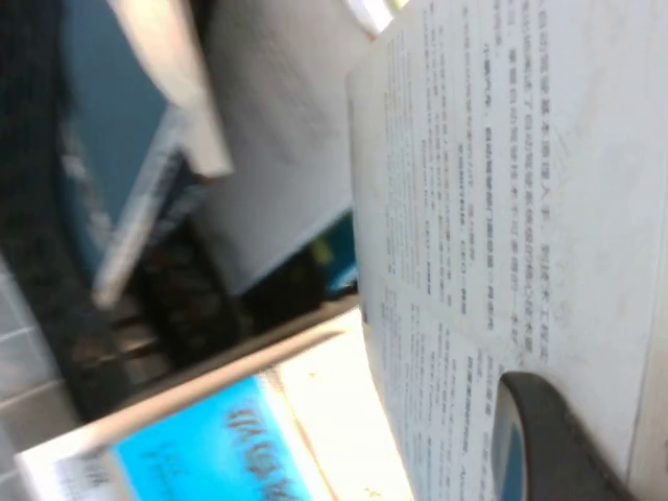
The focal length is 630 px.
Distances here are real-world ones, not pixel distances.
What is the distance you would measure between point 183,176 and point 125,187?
38 mm

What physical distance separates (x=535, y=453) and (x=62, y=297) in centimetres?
36.5

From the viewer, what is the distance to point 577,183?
0.092 m

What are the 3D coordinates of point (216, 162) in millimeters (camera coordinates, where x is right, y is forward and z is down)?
(-50, 276, -42)

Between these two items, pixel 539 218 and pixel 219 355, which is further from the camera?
pixel 219 355

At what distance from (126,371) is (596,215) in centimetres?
36.7

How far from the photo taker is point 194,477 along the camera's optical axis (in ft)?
1.274

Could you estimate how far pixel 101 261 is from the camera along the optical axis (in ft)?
1.154

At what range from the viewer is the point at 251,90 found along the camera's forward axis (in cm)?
42.6

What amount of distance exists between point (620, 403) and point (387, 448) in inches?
16.46

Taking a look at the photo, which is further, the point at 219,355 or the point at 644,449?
the point at 219,355

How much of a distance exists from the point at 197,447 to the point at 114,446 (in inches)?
1.98

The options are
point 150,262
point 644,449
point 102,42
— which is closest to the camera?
point 644,449

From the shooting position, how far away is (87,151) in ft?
1.061

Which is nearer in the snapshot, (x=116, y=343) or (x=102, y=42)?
(x=102, y=42)

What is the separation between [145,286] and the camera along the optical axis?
46.6cm

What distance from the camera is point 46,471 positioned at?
0.365m

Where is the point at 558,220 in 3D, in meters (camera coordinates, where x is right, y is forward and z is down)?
(0.035, 0.098, -0.006)

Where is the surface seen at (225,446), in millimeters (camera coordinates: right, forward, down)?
(-67, 409, 121)

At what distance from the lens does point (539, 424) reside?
0.090m

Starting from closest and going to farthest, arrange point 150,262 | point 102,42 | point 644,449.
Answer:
1. point 644,449
2. point 102,42
3. point 150,262

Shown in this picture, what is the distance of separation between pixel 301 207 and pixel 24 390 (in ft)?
0.722

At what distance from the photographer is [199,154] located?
0.271 meters
